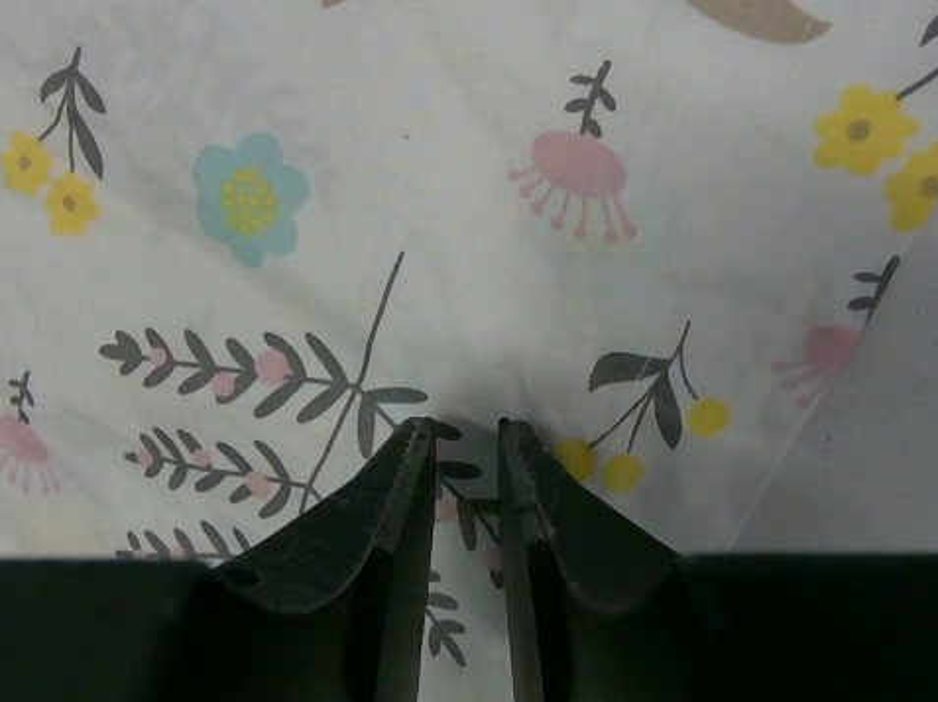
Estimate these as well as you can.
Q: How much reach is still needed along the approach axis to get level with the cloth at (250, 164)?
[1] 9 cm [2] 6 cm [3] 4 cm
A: [3]
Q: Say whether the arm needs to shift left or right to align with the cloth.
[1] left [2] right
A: [1]
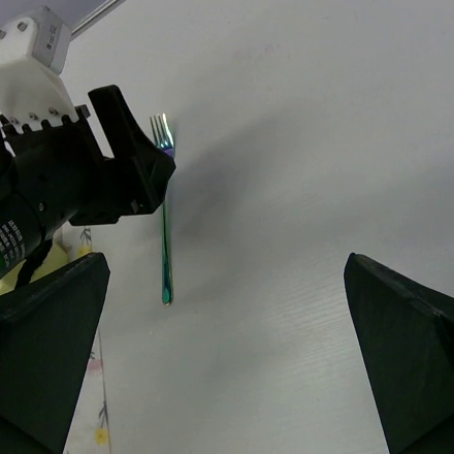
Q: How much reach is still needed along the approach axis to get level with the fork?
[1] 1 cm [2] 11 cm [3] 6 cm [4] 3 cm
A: [2]
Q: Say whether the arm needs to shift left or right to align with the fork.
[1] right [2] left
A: [2]
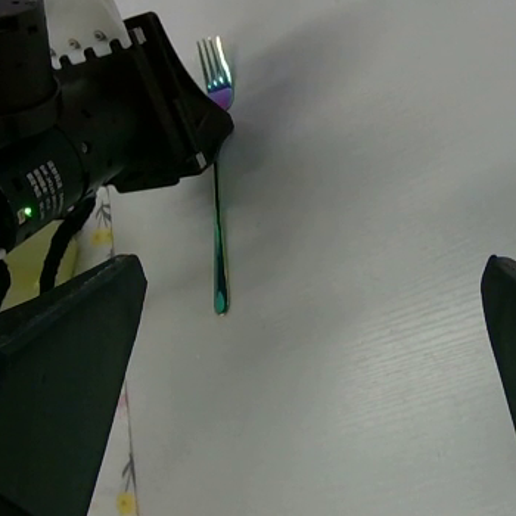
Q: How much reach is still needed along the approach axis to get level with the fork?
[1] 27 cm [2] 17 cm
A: [1]
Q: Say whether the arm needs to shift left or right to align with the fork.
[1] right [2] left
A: [2]
